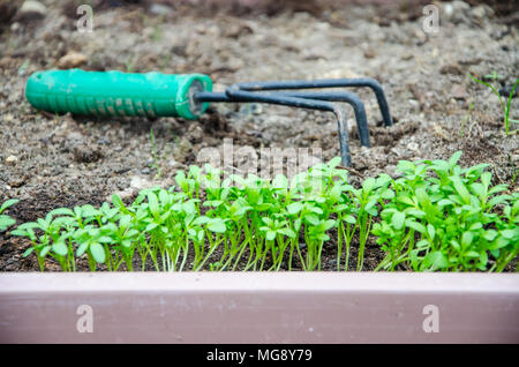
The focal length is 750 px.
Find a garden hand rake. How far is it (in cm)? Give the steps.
Location: (192, 97)
Edge pixels: (25, 90), (389, 111)
Size in the image = √((389 - 25)² + (111 - 90)²) = 365 px
Real size ≈ 22.7 cm
Depth = focal length · real size / size in the image = 750 · 22.7 / 365 = 46.6 cm
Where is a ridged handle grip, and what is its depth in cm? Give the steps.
Location: (118, 92)
Edge pixels: (25, 90), (210, 90)
Size in the image = 210 - 25 = 185 px
Real size ≈ 11.5 cm
Depth = focal length · real size / size in the image = 750 · 11.5 / 185 = 46.6 cm
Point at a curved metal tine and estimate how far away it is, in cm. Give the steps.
Location: (310, 96)
Edge pixels: (195, 94), (363, 112)
Size in the image = √((363 - 195)² + (112 - 94)²) = 169 px
Real size ≈ 10.0 cm
Depth = focal length · real size / size in the image = 750 · 10.0 / 169 = 44.4 cm
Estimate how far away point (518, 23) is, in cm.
56.9
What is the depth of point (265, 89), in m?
0.467
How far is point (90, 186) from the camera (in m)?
0.417
